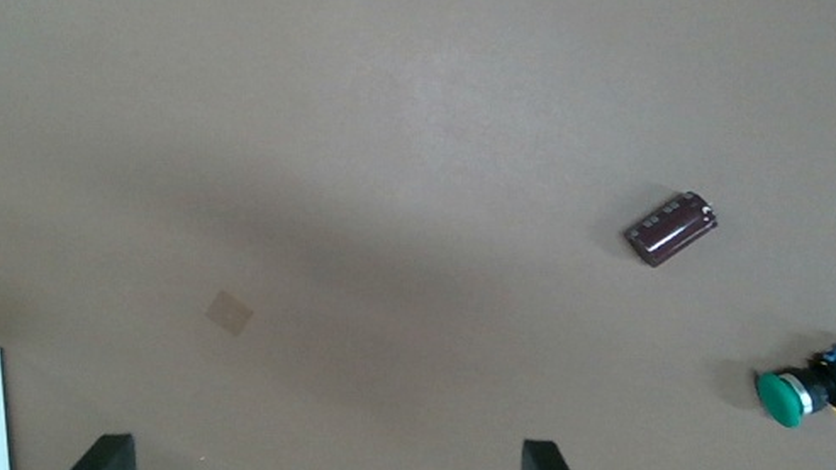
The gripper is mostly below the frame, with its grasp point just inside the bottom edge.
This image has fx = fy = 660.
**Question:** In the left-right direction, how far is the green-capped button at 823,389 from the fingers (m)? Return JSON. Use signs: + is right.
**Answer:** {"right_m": 0.314}

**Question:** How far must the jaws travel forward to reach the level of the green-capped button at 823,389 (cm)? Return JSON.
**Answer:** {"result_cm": 26.3}

